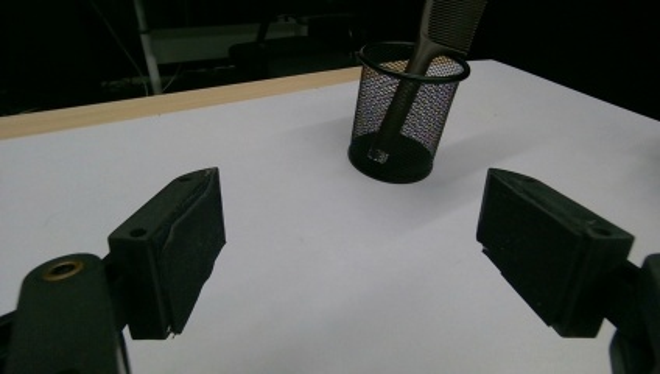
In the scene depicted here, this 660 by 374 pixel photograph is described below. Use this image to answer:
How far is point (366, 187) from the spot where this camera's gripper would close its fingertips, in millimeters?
181

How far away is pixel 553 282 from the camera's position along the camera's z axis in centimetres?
7.5

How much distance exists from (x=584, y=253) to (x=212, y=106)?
1.253 feet

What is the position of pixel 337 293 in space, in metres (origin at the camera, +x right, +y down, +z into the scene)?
(0.005, 0.066, 0.206)

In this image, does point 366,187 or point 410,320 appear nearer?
point 410,320

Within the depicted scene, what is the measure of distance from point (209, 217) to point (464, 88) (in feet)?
1.643

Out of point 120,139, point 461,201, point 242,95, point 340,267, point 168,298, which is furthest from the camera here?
point 242,95

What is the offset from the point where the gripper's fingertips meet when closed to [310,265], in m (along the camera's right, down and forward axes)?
(-0.022, 0.045, 0.108)

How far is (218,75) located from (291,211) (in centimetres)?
172.2

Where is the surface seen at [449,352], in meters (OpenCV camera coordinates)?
(0.066, 0.091, 0.183)

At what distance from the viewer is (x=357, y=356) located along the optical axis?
0.177 meters

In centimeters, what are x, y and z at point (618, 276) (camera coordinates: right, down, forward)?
(5.9, 1.8, 6.8)

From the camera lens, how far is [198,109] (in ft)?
1.239

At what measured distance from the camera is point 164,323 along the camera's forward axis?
2.78 inches

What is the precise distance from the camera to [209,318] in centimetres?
18.5

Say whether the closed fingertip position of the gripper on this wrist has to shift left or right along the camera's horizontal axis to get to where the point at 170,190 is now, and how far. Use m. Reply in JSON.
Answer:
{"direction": "left", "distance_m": 0.050}

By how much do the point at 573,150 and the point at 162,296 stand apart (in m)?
0.449

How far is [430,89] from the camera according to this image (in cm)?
24.8

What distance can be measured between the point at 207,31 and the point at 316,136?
4.589ft

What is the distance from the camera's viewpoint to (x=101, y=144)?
30.7 centimetres

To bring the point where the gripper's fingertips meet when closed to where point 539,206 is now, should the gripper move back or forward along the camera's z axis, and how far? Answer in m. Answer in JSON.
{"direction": "back", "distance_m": 0.033}

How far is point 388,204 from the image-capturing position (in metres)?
0.277

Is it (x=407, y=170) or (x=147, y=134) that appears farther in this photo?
(x=147, y=134)

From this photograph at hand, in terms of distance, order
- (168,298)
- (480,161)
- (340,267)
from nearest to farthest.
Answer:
1. (168,298)
2. (340,267)
3. (480,161)

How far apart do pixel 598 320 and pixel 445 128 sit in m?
0.346

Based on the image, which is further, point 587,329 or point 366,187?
point 366,187

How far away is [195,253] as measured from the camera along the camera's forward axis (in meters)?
0.082
